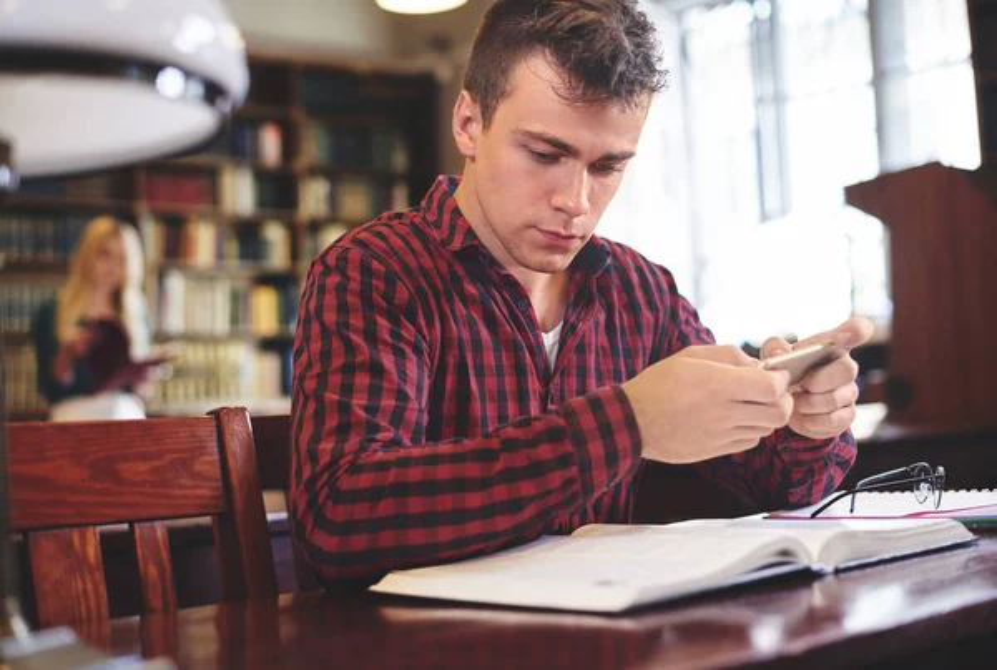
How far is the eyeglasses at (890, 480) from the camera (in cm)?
118.4
